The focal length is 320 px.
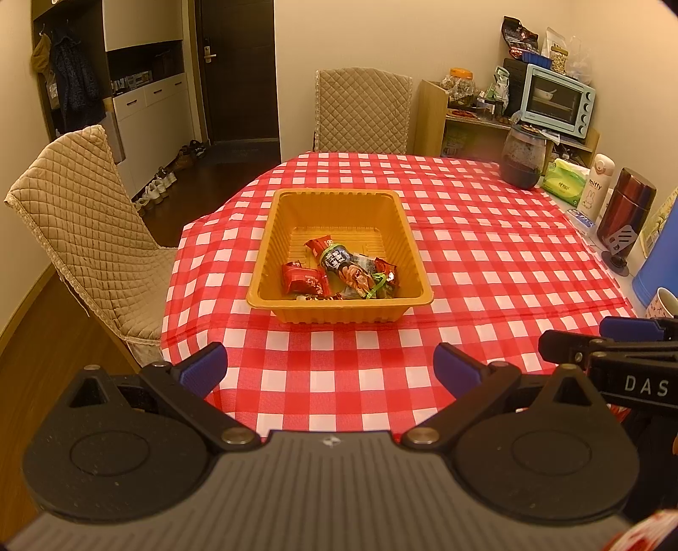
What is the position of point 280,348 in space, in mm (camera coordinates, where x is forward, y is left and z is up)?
(369, 60, -97)

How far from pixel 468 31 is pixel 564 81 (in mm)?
542

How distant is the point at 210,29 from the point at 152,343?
3155 millimetres

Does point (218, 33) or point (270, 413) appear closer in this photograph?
point (270, 413)

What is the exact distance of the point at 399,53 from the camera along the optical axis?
4.157 feet

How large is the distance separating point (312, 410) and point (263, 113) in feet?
10.613

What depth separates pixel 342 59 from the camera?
4.300 ft

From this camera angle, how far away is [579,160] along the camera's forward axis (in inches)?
46.78

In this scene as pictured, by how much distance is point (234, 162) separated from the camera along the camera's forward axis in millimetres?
2727

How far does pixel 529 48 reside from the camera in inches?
42.17

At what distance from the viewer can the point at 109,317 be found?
73.6cm

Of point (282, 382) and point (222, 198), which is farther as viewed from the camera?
point (222, 198)

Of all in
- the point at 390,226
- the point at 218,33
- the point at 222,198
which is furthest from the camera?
the point at 218,33

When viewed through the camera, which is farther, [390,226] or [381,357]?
[390,226]

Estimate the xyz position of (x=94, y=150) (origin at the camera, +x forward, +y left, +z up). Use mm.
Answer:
(705, 711, 353)

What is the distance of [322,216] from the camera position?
55.1cm

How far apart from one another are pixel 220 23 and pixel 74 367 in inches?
125.42

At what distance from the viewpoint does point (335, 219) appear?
554mm

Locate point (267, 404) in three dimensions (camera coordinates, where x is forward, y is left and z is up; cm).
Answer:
(31.2, 6.7, -14.8)

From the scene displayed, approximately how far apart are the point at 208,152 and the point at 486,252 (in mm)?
3141

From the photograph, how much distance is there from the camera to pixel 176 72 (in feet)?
7.849

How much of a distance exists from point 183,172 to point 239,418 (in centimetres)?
282.8

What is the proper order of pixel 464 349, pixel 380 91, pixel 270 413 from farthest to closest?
pixel 380 91, pixel 464 349, pixel 270 413
